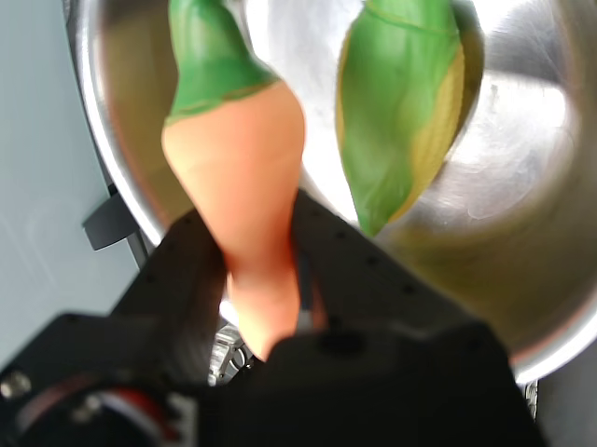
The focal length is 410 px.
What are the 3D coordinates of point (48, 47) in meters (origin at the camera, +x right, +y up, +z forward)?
(-0.242, 0.181, 0.307)

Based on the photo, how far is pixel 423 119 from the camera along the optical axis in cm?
13.6

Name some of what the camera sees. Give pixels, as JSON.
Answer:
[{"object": "shiny steel saucepan", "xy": [522, 270]}, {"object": "orange tapered toy carrot", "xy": [244, 176]}]

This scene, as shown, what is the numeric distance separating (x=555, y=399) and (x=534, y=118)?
22.0 cm

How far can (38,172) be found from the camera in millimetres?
341

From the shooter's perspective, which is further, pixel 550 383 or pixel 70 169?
pixel 70 169

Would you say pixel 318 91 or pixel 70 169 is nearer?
pixel 318 91

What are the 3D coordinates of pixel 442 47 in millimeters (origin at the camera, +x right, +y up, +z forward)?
(53, 62, 118)

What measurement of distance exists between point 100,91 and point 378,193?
0.447ft

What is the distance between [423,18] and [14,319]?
18.11 inches

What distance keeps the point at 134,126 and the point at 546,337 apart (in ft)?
0.632

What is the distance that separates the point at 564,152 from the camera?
0.134 m

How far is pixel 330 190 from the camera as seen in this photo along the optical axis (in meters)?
0.225

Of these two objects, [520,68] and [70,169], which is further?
[70,169]

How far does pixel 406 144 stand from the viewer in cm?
14.6

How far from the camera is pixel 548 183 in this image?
0.147 m

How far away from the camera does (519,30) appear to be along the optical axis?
0.411ft

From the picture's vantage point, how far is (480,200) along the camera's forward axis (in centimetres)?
17.9
